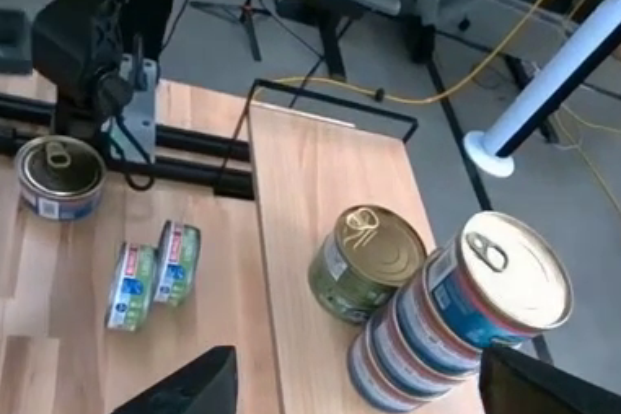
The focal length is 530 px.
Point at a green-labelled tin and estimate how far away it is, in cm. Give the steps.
Location: (181, 235)
Endpoints: (168, 304), (184, 224)
Span in the image = √((184 − 168)² + (304 − 224)²) = 82 px
Actual span ≈ 8.0 cm
Distance = focal length × actual span ÷ span in the image = 530 × 8.0 ÷ 82 = 51.7 cm
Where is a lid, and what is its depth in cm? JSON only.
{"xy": [380, 243], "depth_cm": 44.4}
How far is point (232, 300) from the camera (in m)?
0.603
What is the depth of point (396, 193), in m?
0.590
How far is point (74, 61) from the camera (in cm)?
48.2
